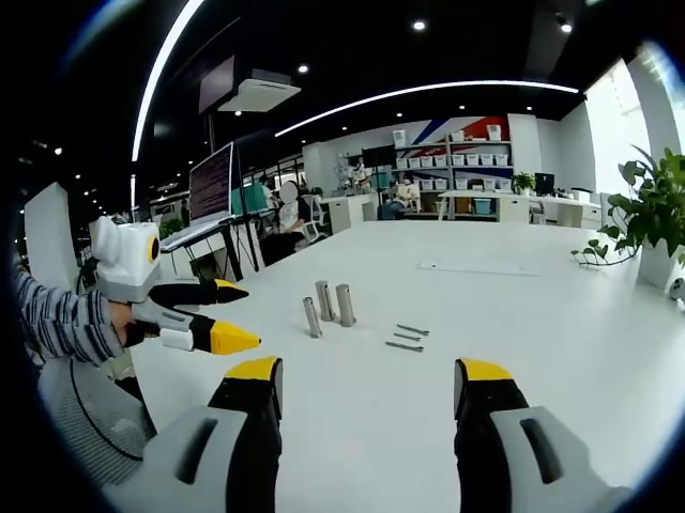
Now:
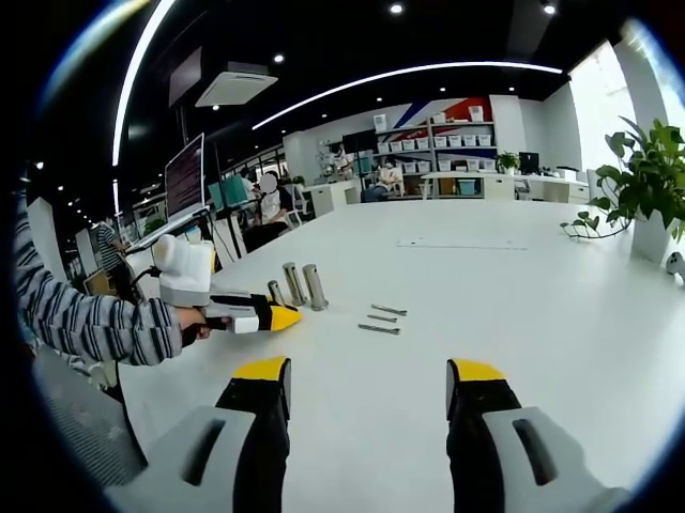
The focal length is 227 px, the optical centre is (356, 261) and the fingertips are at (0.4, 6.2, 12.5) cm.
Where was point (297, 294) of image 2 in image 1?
[326, 310]
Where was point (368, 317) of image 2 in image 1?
[394, 335]
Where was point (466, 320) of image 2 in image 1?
[481, 341]
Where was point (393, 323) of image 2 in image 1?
[417, 342]
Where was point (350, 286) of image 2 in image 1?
[376, 306]
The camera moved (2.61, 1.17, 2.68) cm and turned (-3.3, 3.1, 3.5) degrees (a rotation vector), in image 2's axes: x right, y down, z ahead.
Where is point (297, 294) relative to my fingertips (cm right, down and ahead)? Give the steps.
Match in image 1: (326, 310)
Lens distortion: too large to triangulate
Depth by eye ≈ 33.0 cm
Right of the camera ≈ -9.0 cm
Down from the camera ≈ 5.0 cm
From the fingertips = (right, down, depth) − fingertips = (-9.0, 5.0, 33.0) − (0.4, 6.2, 12.5) = (-9.4, -1.2, 20.5) cm
Between the fingers? no
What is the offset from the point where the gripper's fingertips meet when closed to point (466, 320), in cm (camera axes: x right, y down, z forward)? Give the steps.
Match in image 1: (481, 341)
Lens distortion: too large to triangulate
Depth by eye ≈ 24.2 cm
Right of the camera ≈ 13.0 cm
Down from the camera ≈ 7.0 cm
From the fingertips = (right, down, depth) − fingertips = (13.0, 7.0, 24.2) − (0.4, 6.2, 12.5) = (12.6, 0.8, 11.7) cm
Between the fingers? no
